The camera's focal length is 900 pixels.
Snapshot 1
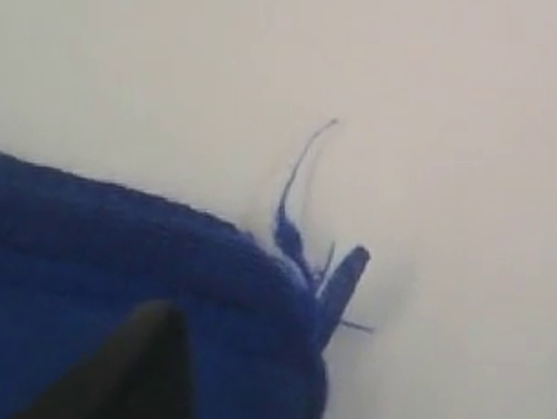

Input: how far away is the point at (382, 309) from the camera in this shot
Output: about 180 mm
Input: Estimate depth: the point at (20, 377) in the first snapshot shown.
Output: about 171 mm
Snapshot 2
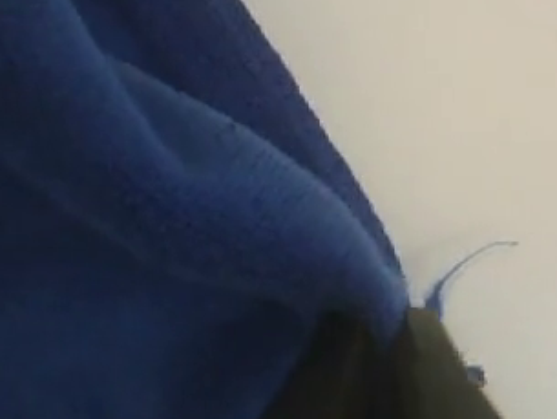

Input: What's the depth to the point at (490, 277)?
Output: about 215 mm
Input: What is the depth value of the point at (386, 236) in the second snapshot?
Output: about 202 mm
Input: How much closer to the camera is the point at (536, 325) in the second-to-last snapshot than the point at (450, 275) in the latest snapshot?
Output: 32 mm
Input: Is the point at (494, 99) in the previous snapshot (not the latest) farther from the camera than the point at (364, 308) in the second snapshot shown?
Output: yes
